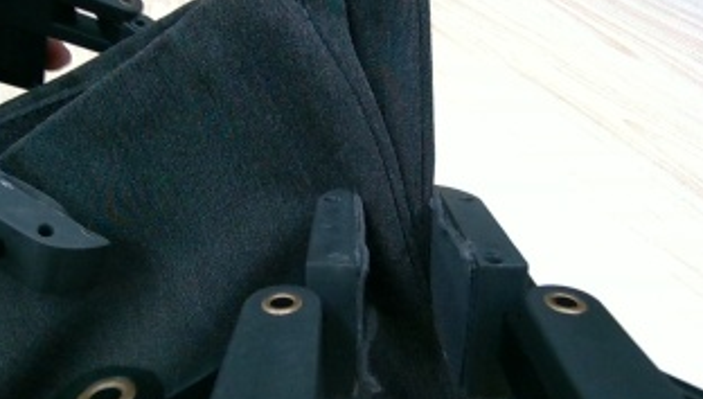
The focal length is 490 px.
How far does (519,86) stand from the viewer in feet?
0.974

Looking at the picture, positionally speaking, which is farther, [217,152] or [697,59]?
[697,59]

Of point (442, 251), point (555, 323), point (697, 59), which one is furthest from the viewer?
point (697, 59)

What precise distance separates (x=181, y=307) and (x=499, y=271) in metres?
0.092

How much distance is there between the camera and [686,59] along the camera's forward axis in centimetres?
30.6

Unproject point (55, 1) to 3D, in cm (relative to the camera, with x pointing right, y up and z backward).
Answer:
(-8.7, 5.8, -14.2)

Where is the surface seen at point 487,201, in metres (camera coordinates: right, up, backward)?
(0.067, -0.001, -0.242)

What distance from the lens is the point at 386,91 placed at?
11.2 centimetres

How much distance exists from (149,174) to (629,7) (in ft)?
1.188

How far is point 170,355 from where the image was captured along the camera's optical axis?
0.446ft

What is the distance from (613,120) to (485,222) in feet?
0.745

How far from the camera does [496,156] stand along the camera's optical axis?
0.854 ft

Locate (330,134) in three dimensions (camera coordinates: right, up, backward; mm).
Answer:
(-5, 15, -109)

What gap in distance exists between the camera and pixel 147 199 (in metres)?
0.122

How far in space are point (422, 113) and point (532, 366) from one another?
63 mm

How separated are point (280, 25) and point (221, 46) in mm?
15

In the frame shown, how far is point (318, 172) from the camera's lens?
0.115 metres

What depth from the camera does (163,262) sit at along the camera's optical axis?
5.10 inches

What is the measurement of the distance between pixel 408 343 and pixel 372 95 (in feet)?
0.187

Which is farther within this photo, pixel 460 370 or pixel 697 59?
pixel 697 59

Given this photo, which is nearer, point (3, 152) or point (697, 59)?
point (3, 152)

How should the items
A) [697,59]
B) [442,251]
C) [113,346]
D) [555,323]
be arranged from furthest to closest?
[697,59], [113,346], [442,251], [555,323]

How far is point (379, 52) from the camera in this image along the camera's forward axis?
11.1 cm
